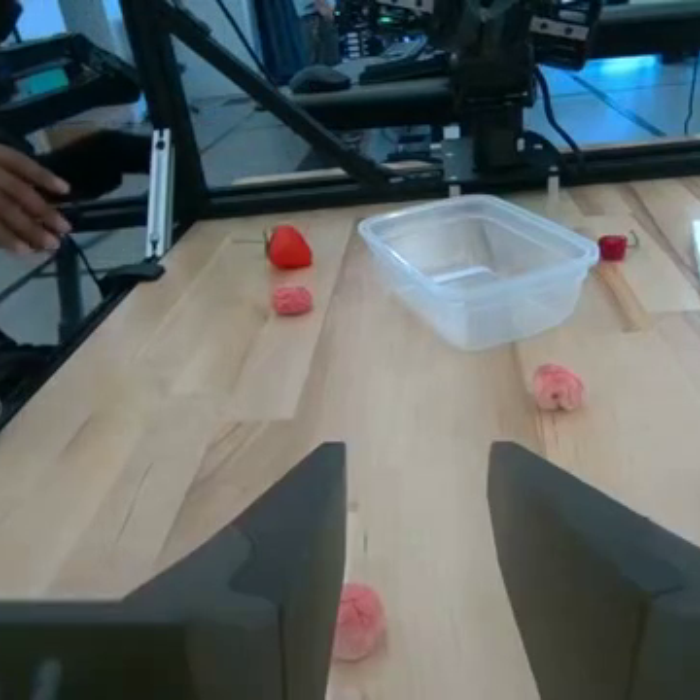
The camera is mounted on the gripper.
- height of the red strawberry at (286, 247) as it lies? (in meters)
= 0.032
